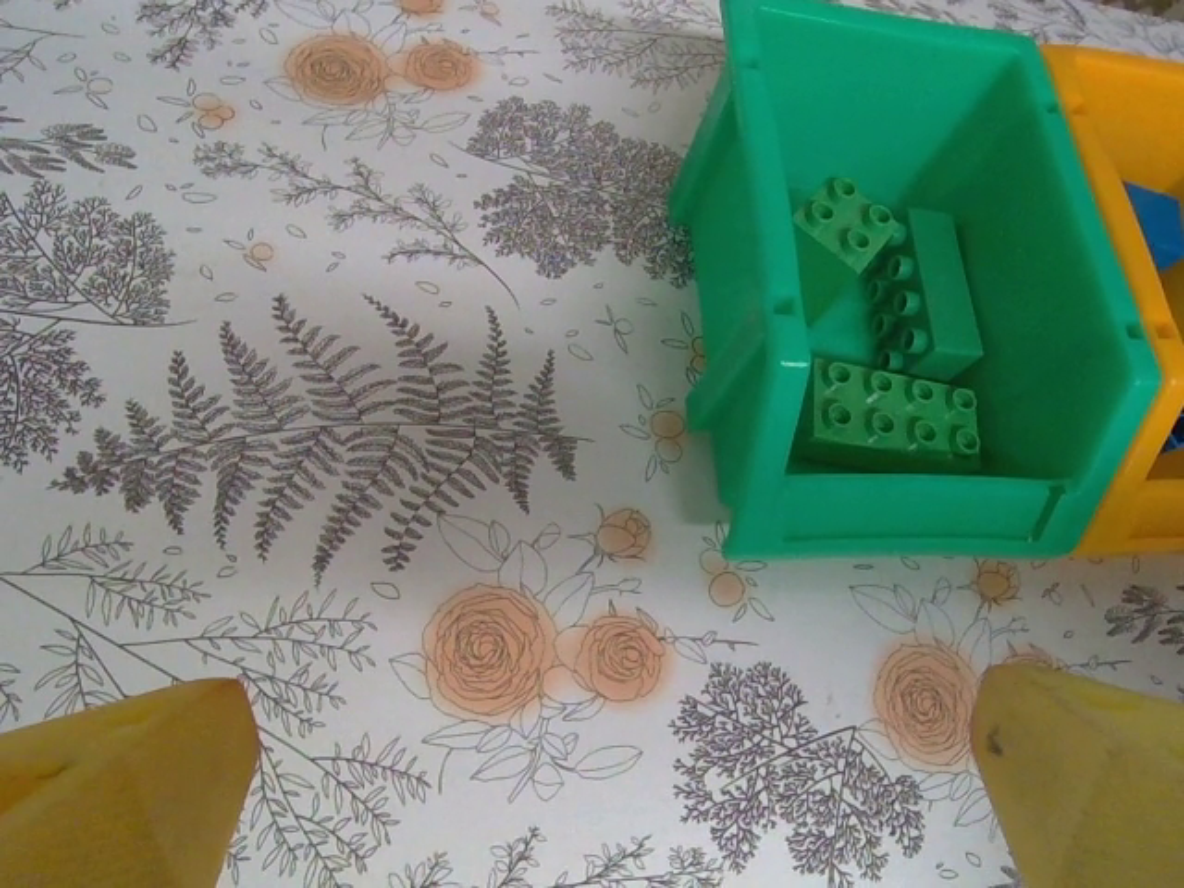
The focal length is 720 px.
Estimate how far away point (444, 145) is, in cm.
28.8
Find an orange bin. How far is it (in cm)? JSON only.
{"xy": [1123, 100], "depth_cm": 27.5}
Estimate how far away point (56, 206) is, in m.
0.25
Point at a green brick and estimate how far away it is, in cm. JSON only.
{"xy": [922, 309], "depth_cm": 26.4}
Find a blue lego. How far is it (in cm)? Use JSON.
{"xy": [1157, 211], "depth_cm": 30.4}
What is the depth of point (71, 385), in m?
0.23
